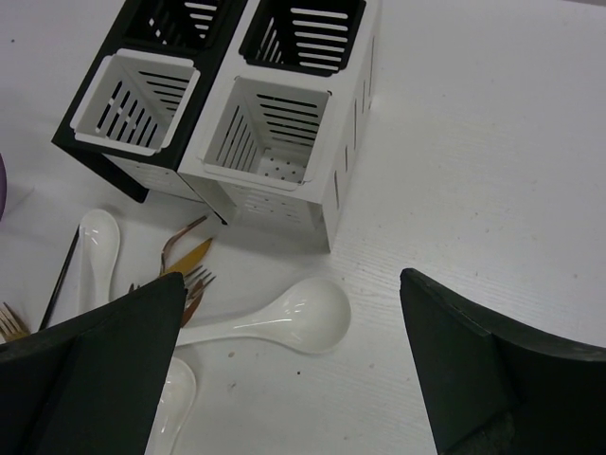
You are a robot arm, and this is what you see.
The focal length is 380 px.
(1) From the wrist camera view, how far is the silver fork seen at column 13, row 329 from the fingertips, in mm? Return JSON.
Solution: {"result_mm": 370}
